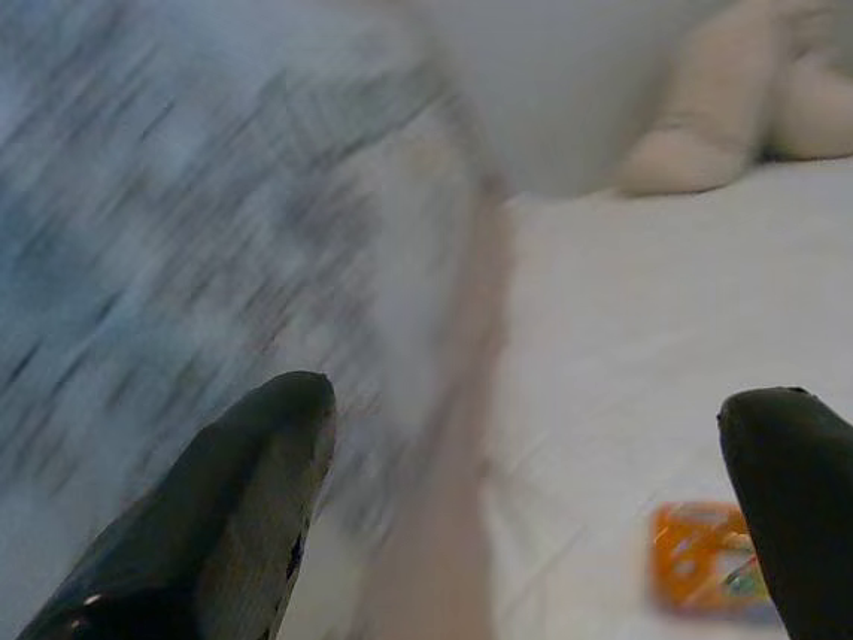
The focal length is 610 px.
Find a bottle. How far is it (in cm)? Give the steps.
Location: (701, 561)
Edge pixels: (709, 502), (709, 615)
Size in the image = 615 - 502 = 113 px
True size ≈ 6.0 cm
Distance from the camera = focal length · true size / size in the image = 610 · 6.0 / 113 = 32.4 cm
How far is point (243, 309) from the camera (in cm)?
24.5
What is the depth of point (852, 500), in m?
0.068
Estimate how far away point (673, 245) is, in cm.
83.8
